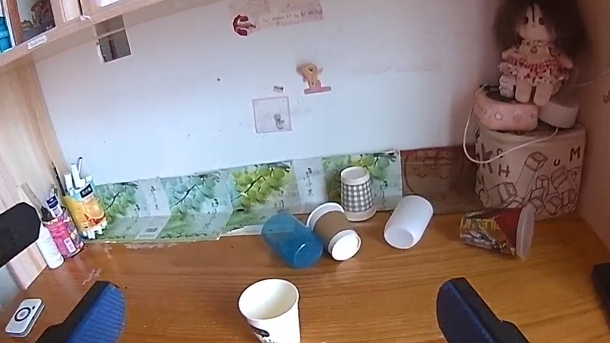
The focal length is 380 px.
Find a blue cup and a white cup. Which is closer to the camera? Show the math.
Blue cup: at (291, 239), depth ~ 59.9 cm
White cup: at (271, 302), depth ~ 45.5 cm
Compare the depths: 45.5 < 59.9
Closer: white cup
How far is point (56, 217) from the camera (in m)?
0.72
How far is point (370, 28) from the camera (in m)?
0.62
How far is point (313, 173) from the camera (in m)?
0.76
